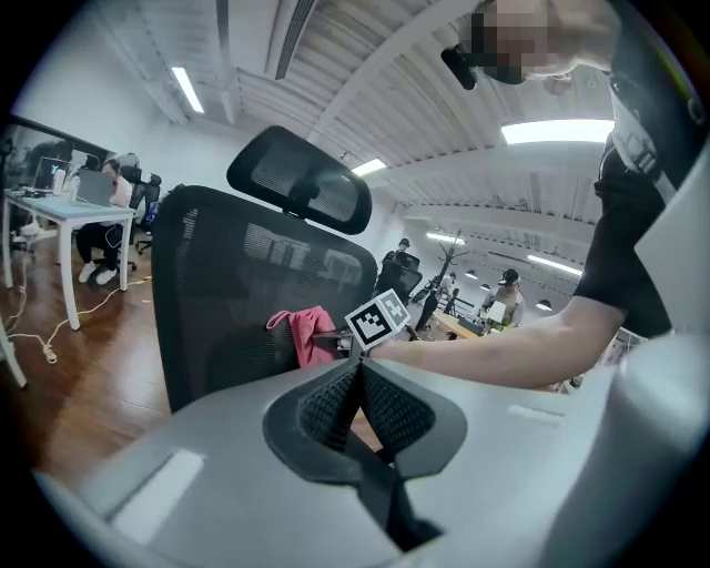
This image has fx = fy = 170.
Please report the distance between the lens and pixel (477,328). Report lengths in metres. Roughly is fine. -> 1.34
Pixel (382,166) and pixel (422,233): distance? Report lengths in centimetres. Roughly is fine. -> 301
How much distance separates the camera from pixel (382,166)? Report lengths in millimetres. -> 2179
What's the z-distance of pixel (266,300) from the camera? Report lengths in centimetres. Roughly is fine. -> 29
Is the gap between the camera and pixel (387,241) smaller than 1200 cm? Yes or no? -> Yes
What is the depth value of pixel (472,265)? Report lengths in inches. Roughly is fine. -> 192
